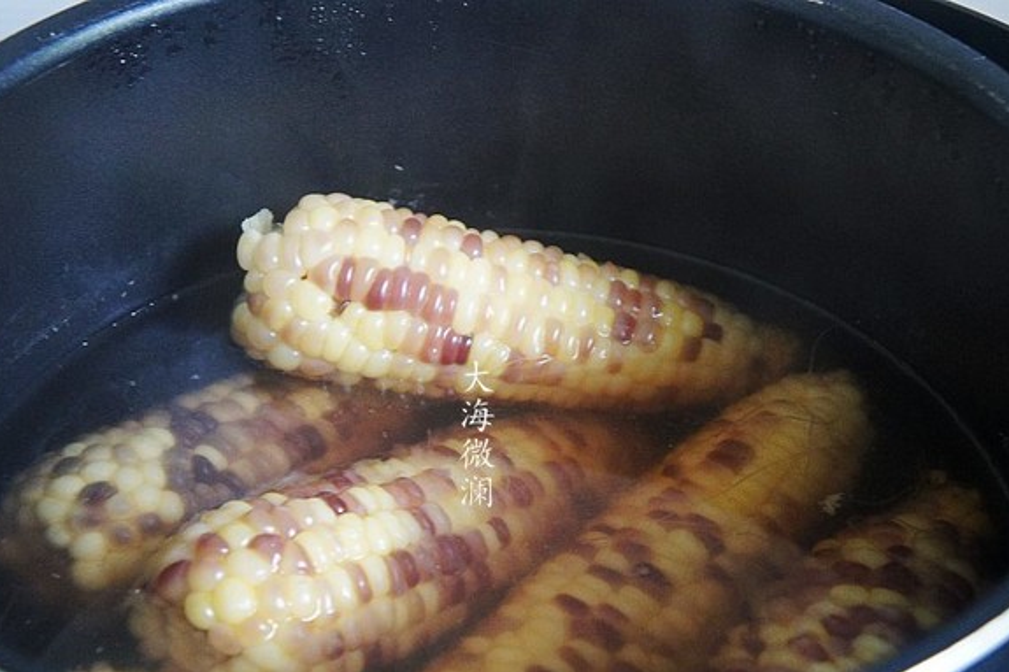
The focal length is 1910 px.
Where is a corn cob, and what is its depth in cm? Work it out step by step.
Location: (485, 314)
Edges: (243, 267), (785, 367)
Apparent span = √((785 − 243)² + (367 − 267)²) = 551 px
Physical span ≈ 14.5 cm
Distance from the camera = focal length × physical span ÷ apparent span = 1910 × 14.5 ÷ 551 = 50.3 cm
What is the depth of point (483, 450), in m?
0.50
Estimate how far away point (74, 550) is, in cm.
46.7
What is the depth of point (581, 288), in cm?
51.1
